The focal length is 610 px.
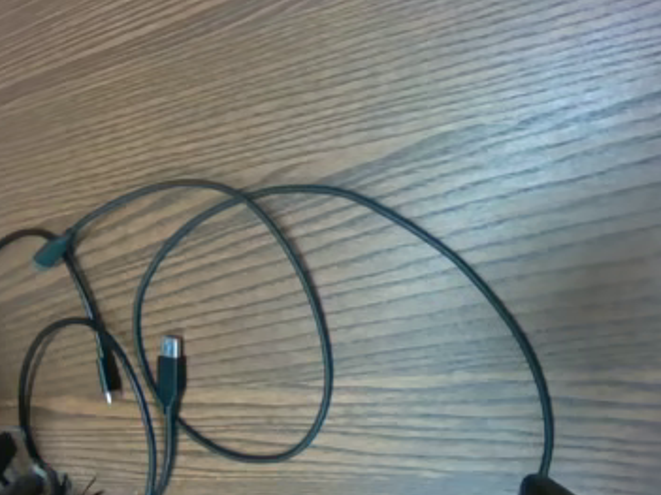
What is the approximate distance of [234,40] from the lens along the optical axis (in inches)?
13.44

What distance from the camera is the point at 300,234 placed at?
334mm

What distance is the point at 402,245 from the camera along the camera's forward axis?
31.5cm

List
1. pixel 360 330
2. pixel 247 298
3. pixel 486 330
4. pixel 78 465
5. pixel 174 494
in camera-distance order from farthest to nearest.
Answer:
pixel 78 465 → pixel 174 494 → pixel 247 298 → pixel 360 330 → pixel 486 330

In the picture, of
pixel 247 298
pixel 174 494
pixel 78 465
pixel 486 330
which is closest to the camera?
pixel 486 330

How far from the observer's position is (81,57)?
1.241 ft

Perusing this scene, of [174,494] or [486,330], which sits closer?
[486,330]

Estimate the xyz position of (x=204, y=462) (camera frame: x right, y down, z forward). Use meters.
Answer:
(-0.078, 0.132, 0.365)

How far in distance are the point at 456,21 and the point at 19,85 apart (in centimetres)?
28.2

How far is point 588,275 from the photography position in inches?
11.26

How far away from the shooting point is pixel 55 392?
40.3cm

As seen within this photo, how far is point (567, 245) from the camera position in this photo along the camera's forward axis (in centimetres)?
28.8

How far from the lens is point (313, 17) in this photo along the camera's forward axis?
1.066 feet

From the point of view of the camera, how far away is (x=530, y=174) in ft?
0.96

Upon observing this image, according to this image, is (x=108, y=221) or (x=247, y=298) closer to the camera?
(x=247, y=298)

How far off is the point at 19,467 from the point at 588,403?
0.38m

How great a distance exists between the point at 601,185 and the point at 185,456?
27.9cm

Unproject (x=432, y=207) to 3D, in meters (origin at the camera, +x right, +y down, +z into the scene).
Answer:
(0.050, -0.019, 0.309)

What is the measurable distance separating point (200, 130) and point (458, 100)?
5.73 inches

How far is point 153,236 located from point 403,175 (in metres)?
0.16

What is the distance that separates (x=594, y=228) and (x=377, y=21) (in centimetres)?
14.5

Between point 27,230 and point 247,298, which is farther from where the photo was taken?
point 27,230

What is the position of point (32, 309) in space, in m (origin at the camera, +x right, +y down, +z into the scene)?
(-0.204, 0.043, 0.406)
